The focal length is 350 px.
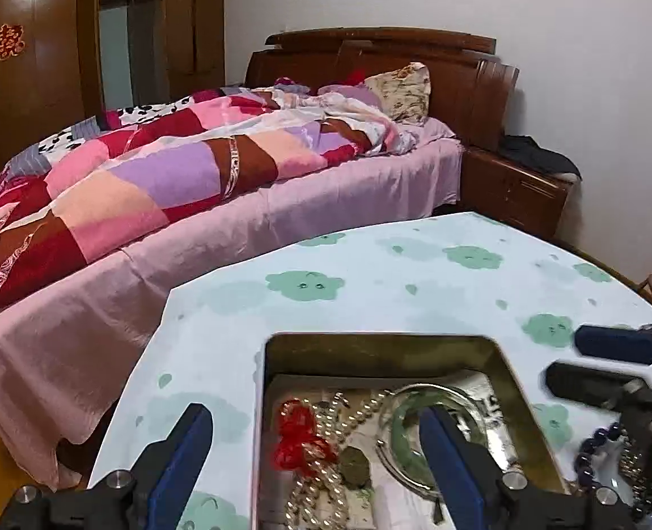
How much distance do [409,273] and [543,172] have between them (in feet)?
4.737

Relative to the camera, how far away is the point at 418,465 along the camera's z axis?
16.1 centimetres

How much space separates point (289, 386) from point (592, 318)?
319 millimetres

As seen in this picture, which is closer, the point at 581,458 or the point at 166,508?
the point at 166,508

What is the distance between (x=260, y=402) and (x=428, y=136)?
1.603 meters

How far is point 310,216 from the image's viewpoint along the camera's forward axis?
3.139ft

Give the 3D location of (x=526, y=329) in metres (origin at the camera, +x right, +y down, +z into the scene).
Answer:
(0.183, 0.052, 0.276)

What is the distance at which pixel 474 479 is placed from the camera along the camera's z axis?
0.067 m

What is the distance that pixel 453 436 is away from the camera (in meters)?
0.087

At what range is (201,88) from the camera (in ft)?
9.672

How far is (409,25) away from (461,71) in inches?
22.27

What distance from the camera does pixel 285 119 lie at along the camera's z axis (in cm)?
119.5

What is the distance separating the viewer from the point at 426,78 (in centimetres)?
158.9

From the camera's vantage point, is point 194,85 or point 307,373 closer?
point 307,373

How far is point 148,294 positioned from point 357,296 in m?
0.537

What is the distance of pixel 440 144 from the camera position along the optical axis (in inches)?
58.54

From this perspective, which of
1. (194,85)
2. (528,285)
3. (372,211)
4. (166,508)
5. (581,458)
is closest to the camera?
(166,508)

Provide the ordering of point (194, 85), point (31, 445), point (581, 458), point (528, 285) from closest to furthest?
point (581, 458), point (528, 285), point (31, 445), point (194, 85)

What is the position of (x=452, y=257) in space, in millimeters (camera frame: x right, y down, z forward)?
(135, -11, 360)

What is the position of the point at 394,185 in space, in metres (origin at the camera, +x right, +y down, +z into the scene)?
(0.242, -0.287, 1.202)

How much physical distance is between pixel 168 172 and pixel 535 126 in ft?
5.751

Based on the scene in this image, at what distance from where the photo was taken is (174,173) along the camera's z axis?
74.8 cm

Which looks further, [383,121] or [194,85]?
[194,85]
